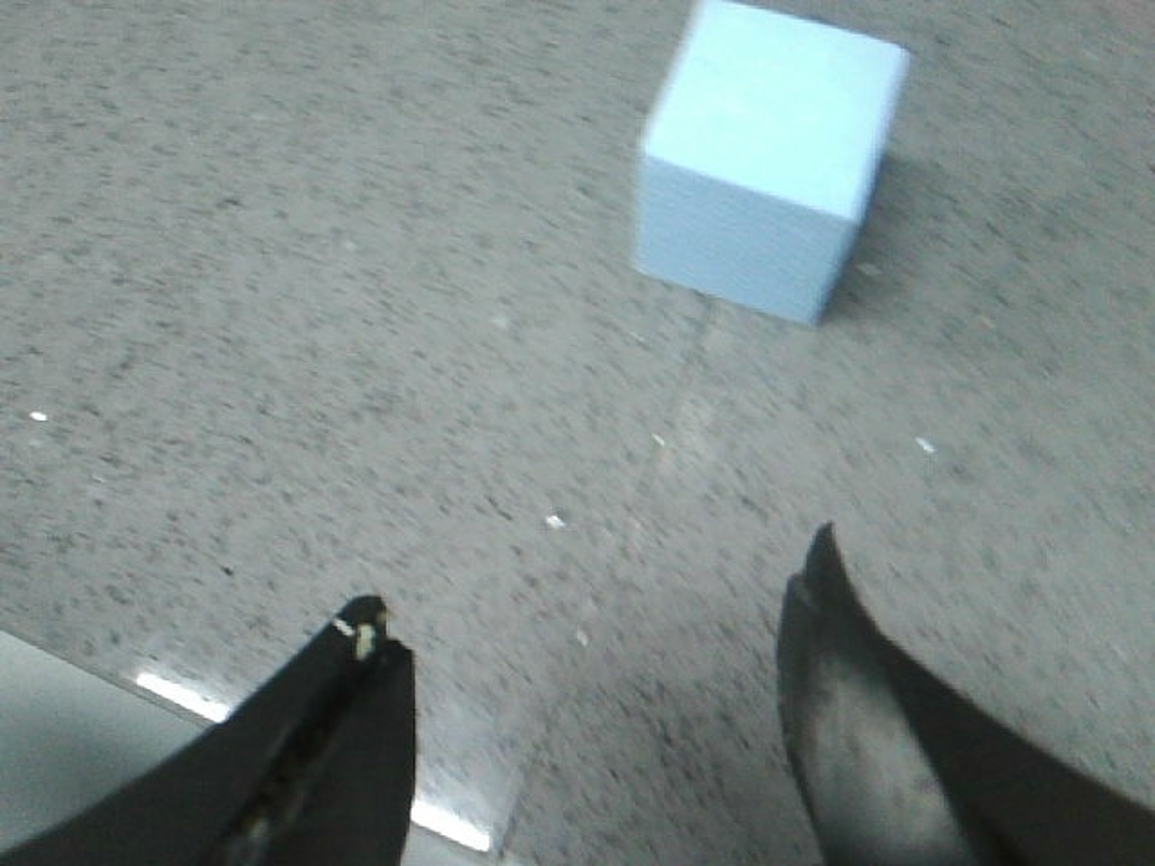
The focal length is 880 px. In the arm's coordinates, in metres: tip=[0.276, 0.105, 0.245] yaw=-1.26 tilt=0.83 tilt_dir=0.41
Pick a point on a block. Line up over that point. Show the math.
Block: pixel (764, 139)
Spot straight below the gripper: (639, 751)
Gap right in the picture ~ 0.043 m
Gap up in the picture ~ 0.143 m
Picture right, in the arm's axes = (cos(yaw), sin(yaw)) = (cos(-1.26), sin(-1.26)) = (0.306, -0.952)
Picture up, in the arm's axes = (-sin(yaw), cos(yaw)) = (0.952, 0.306)
Move = gap right * picture right + gap up * picture up = 0.043 * (0.306, -0.952) + 0.143 * (0.952, 0.306) = (0.149, 0.003) m
Goal = tip + move = (0.276, 0.105) + (0.149, 0.003) = (0.425, 0.108) m
Distance to move = sqrt(0.149**2 + 0.003**2) = 0.149 m
Lined up before the move (within 0.02 m)? 0.149 >= 0.02, so no
